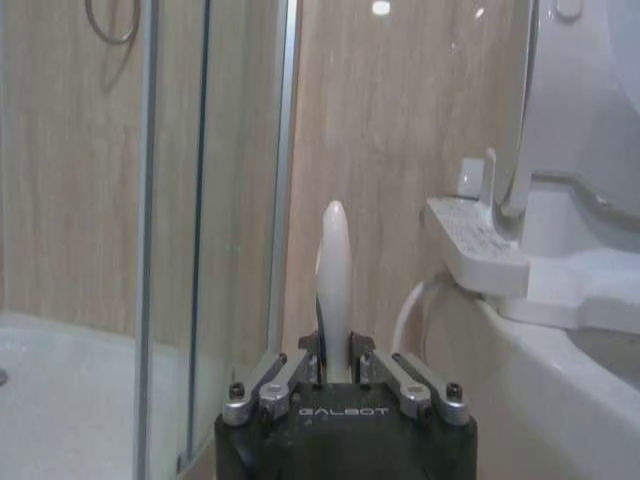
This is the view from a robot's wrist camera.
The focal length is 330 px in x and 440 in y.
From the surface at <342, 336> to the surface at <68, 51> it is 44.0 inches.
From the surface at <58, 243> to the surface at <215, 284> it is 28.3 inches.
From the surface at <213, 368> to the surface at <598, 247> it is 24.0 inches.
Measured from the camera, the surface at <345, 437> is 4.5 inches away.
Comparing the surface at <342, 336> and the surface at <213, 368>, the smaller distance from the camera belongs to the surface at <342, 336>.
Along the camera's viewing axis, the surface at <68, 51> is 35.6 inches out.
The surface at <215, 284> appears at a camera distance of 21.6 inches.
